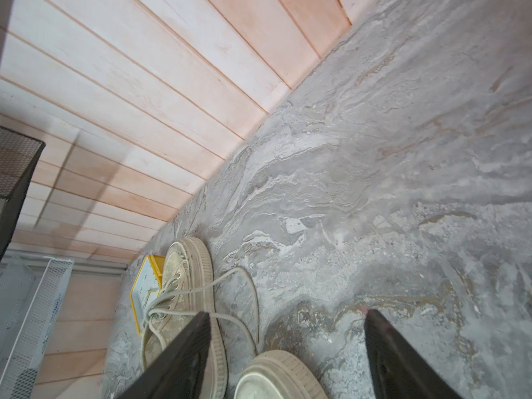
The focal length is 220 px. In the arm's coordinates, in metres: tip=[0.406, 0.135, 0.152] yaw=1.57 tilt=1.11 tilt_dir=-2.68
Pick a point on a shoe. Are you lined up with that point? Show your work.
Shoe: pixel (276, 377)
Where the gripper would land if it went straight down: (400, 321)
Error right in the image ≈ -0.097 m
Error up in the image ≈ -0.040 m
Image right, in the arm's axes = (cos(yaw), sin(yaw)) = (cos(1.57), sin(1.57)) = (0.001, 1.000)
Image up, in the arm's axes = (-sin(yaw), cos(yaw)) = (-1.000, 0.001)
Move = error right × image right + error up × image up = -0.097 × (0.001, 1.000) + (-0.040) × (-1.000, 0.001) = (0.040, -0.097) m
Goal = tip + move = (0.406, 0.135) + (0.040, -0.097) = (0.446, 0.038) m
Distance to move = √(0.040² + (-0.097)²) = 0.105 m
Lined up (within 0.02 m)? 0.105 ≥ 0.02, so no
